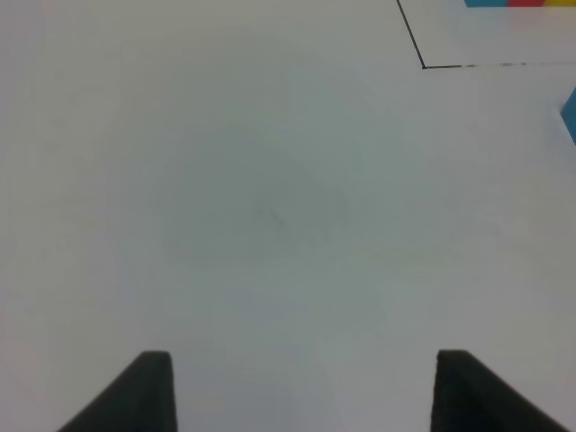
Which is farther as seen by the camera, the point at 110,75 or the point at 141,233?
the point at 110,75

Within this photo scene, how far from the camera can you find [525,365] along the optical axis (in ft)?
1.262

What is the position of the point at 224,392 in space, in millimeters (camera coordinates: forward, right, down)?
(358, -38, 105)

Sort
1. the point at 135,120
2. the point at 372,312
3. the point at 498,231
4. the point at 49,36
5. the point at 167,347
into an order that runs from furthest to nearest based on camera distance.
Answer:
the point at 49,36, the point at 135,120, the point at 498,231, the point at 372,312, the point at 167,347

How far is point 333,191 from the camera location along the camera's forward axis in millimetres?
456

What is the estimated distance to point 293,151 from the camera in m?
0.477

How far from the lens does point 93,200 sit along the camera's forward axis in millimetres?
433

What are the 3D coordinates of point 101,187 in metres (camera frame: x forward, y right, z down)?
(0.440, -0.136, -0.021)

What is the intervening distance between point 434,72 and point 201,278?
11.61 inches

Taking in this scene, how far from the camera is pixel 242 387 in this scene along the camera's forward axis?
1.185 ft

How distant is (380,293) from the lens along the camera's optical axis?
407mm

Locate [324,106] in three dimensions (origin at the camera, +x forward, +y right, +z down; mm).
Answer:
(511, 31, -94)

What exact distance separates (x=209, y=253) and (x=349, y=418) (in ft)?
0.468

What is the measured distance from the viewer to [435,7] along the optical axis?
605 mm

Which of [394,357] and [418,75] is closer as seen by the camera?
[394,357]

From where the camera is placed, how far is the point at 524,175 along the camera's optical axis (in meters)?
0.482

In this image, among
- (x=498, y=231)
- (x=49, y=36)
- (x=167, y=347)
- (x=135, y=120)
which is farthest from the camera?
(x=49, y=36)

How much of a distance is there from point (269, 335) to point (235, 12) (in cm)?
33.5

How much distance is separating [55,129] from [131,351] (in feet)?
0.656

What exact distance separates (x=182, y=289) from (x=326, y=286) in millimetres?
96

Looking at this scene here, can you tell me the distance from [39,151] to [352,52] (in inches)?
11.19

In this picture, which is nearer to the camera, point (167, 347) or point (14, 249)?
point (167, 347)

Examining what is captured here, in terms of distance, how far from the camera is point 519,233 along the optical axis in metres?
0.447
